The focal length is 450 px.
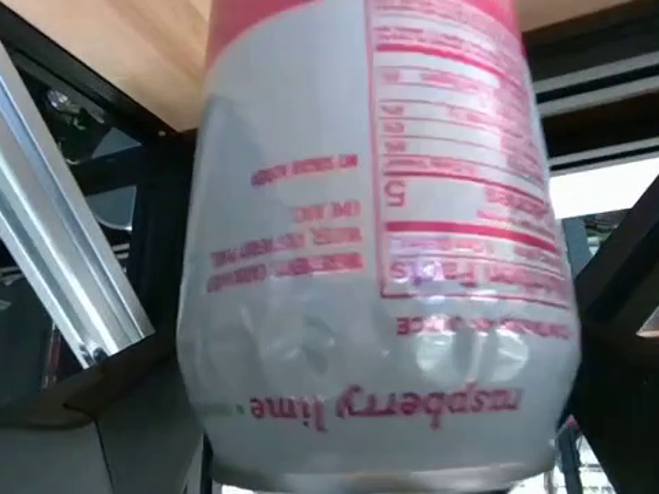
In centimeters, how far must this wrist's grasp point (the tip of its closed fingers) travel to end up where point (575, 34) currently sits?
11.5

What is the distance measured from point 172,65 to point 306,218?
0.427 feet

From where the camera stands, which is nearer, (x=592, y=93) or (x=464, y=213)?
(x=464, y=213)

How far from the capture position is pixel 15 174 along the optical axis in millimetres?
140

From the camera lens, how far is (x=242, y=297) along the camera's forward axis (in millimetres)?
67

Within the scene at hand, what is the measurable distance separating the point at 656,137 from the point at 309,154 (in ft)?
0.577

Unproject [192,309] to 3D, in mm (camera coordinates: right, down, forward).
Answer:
(-22, 10, 75)

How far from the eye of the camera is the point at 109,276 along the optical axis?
0.161m

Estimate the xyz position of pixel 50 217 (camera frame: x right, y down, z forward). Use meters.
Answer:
(-0.089, -0.009, 0.147)

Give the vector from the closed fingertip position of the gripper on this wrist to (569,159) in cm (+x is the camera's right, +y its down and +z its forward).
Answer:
(8.8, -5.7, 7.9)

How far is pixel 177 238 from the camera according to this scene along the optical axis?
0.189 m

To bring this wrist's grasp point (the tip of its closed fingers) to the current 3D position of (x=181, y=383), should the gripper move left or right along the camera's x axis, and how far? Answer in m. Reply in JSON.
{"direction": "left", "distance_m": 0.043}

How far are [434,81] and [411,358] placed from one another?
0.042 metres

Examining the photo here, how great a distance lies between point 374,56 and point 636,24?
0.389 ft

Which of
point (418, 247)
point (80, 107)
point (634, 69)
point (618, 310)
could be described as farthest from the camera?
point (80, 107)

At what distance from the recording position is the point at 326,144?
0.066 metres

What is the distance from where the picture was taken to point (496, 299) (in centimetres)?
6.3

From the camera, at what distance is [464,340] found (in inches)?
2.34

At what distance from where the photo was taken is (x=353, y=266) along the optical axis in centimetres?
6.1

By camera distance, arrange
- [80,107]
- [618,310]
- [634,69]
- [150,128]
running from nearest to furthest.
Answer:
1. [618,310]
2. [634,69]
3. [80,107]
4. [150,128]

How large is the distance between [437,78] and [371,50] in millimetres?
11

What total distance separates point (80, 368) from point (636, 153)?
9.23 inches

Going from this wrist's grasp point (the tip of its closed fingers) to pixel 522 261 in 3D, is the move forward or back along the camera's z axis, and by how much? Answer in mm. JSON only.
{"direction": "back", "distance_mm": 41}

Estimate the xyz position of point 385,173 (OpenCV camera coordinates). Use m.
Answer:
(0.008, -0.011, 0.064)

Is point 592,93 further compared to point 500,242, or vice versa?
point 592,93

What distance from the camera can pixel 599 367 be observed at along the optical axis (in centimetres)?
8.4

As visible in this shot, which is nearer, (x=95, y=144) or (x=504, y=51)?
(x=504, y=51)
